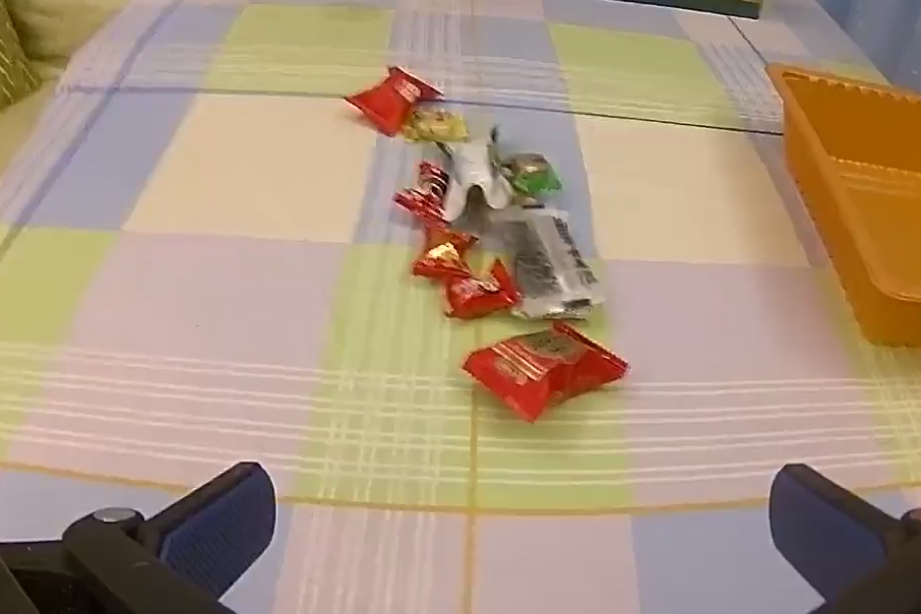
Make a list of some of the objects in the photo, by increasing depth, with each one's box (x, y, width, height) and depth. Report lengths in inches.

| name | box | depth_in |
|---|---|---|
| red snack packet | [464, 322, 164, 100] | 13.5 |
| red snack packet | [445, 259, 75, 60] | 15.6 |
| silver snack packet | [488, 207, 116, 112] | 16.0 |
| red snack packet | [411, 224, 66, 56] | 16.4 |
| red snack packet | [393, 162, 56, 62] | 17.8 |
| white wrapped candy | [441, 127, 71, 97] | 18.6 |
| green wrapped candy | [503, 154, 59, 50] | 18.7 |
| yellow wrapped candy | [401, 108, 68, 35] | 20.8 |
| red snack packet | [346, 66, 95, 70] | 20.9 |

